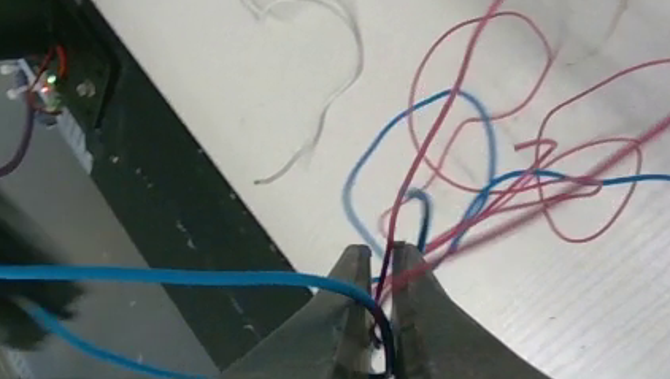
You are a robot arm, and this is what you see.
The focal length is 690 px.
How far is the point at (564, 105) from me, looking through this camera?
The point at (564, 105) sits about 27.0 cm away.

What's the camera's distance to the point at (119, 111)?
I'd say 51.8 cm.

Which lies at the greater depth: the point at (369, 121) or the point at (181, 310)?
The point at (181, 310), by depth.

